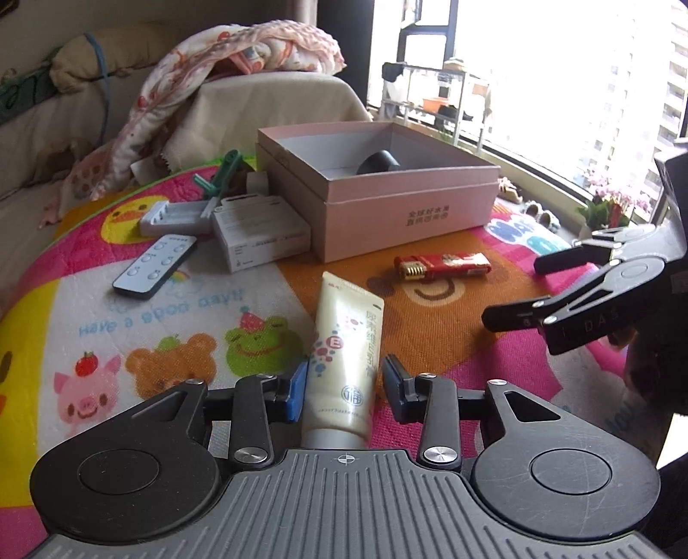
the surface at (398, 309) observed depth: 8 inches
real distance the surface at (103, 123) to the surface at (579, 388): 47 inches
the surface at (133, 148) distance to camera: 16 inches
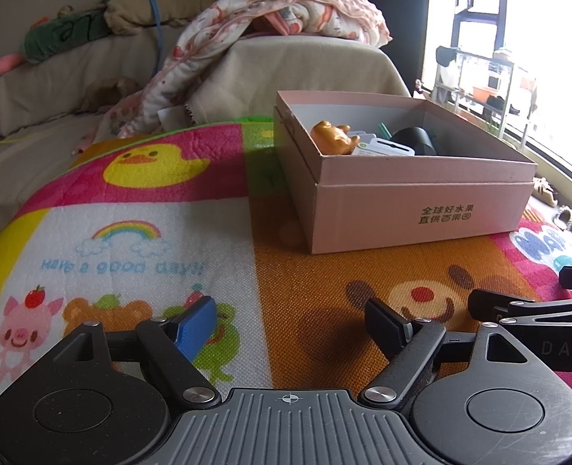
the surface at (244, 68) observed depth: 16 inches
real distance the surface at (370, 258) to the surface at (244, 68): 14 inches
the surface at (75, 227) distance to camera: 8 inches
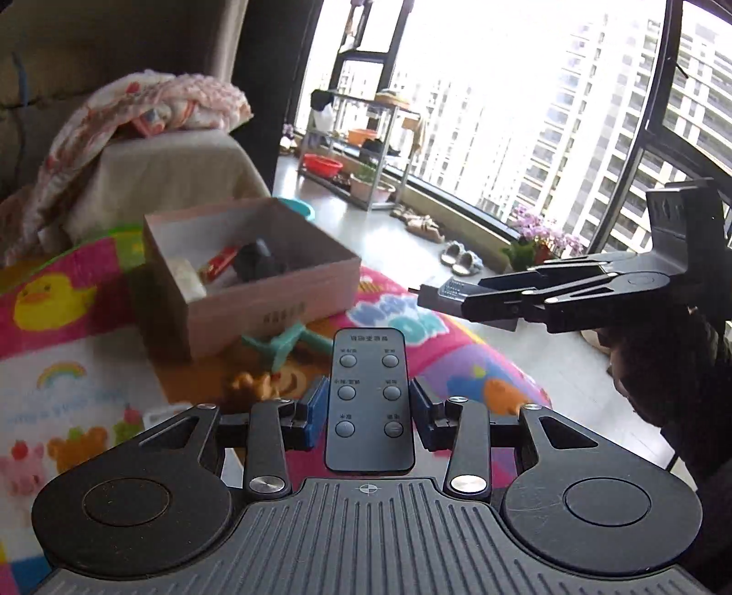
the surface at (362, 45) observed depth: 88 inches
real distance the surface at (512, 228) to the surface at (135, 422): 87 inches
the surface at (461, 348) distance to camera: 15 inches
